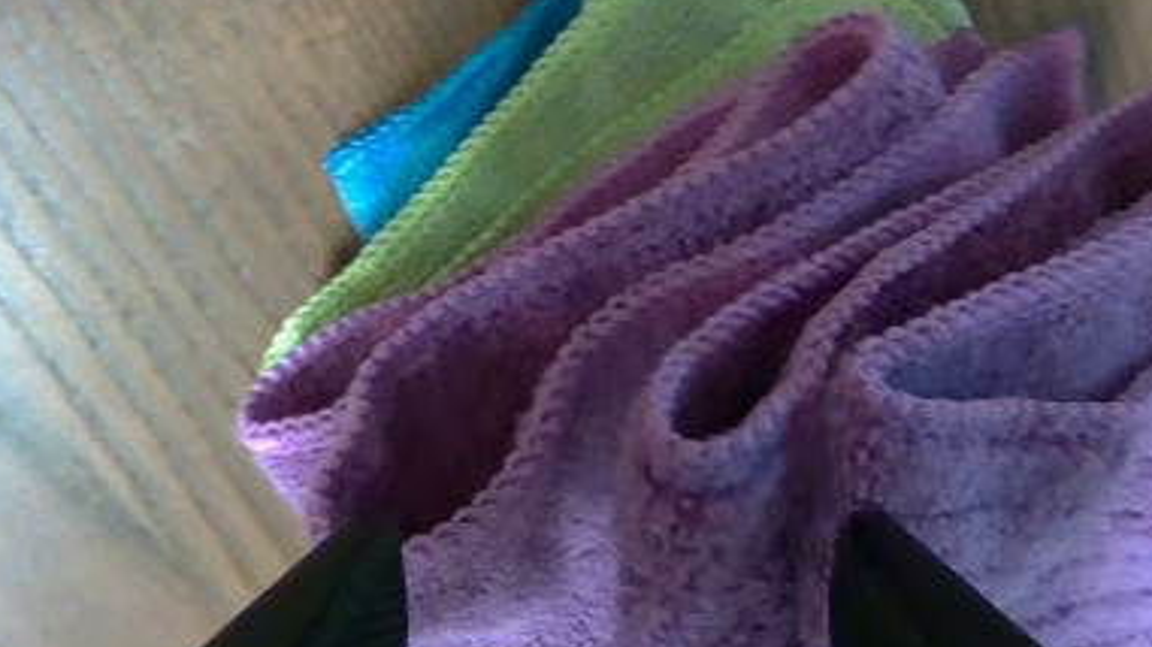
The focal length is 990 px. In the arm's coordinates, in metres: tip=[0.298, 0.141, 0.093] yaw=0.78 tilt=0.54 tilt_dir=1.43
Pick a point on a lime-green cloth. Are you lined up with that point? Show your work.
Lime-green cloth: at (675, 28)
Going straight down, the gripper lands at: (509, 478)
Error right in the picture ≈ 0.039 m
Error up in the picture ≈ 0.055 m
Picture right, in the arm's axes = (cos(yaw), sin(yaw)) = (cos(0.78), sin(0.78)) = (0.711, 0.703)
Picture up, in the arm's axes = (-sin(yaw), cos(yaw)) = (-0.703, 0.711)
Move = error right · picture right + error up · picture up = 0.039 · (0.711, 0.703) + 0.055 · (-0.703, 0.711) = (-0.011, 0.067) m
New position = tip + move = (0.298, 0.141) + (-0.011, 0.067) = (0.287, 0.208) m
Distance to move = √((-0.011)² + 0.067²) = 0.068 m
Lined up (within 0.02 m)? 0.068 ≥ 0.02, so no
